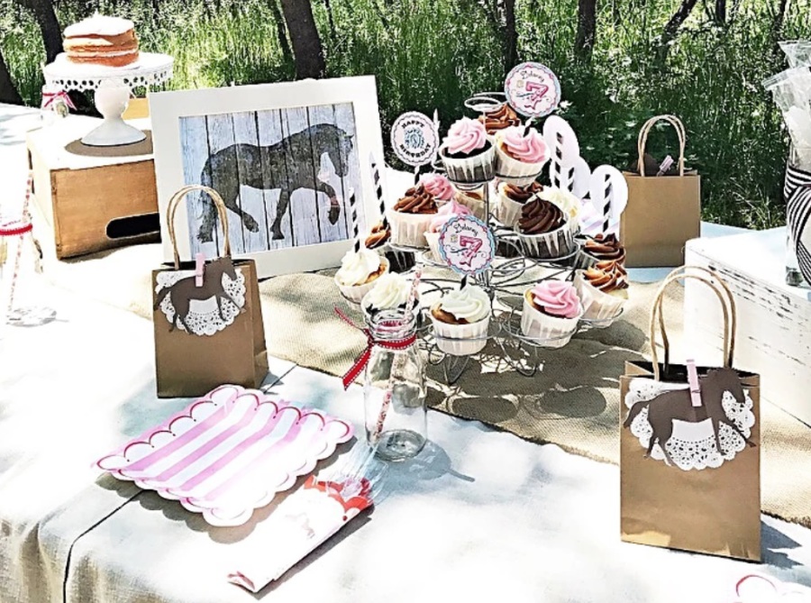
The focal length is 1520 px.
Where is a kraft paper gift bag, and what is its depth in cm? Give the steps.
Pixel: (690, 445)
Edges: (685, 269), (693, 551)
Apparent size = √((693 - 685)² + (551 - 269)²) = 282 px
Actual size ≈ 23.2 cm
Depth = focal length × actual size / apparent size = 1520 × 23.2 / 282 = 125.0 cm
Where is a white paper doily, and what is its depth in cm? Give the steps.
Pixel: (691, 433)
Edges: (625, 407), (745, 443)
Apparent size = √((745 - 625)² + (443 - 407)²) = 125 px
Actual size ≈ 10.3 cm
Depth = focal length × actual size / apparent size = 1520 × 10.3 / 125 = 125.2 cm
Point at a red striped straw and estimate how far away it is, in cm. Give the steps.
Pixel: (397, 364)
Edges: (376, 442), (421, 267)
Apparent size = √((421 - 376)² + (442 - 267)²) = 181 px
Actual size ≈ 16.8 cm
Depth = focal length × actual size / apparent size = 1520 × 16.8 / 181 = 141.1 cm
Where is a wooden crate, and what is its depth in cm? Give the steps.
Pixel: (93, 189)
Edges: (31, 132), (152, 242)
Apparent size = √((152 - 31)² + (242 - 132)²) = 164 px
Actual size ≈ 21.1 cm
Depth = focal length × actual size / apparent size = 1520 × 21.1 / 164 = 195.6 cm
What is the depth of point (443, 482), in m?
1.38
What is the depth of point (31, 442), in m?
1.47
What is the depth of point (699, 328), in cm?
157.2
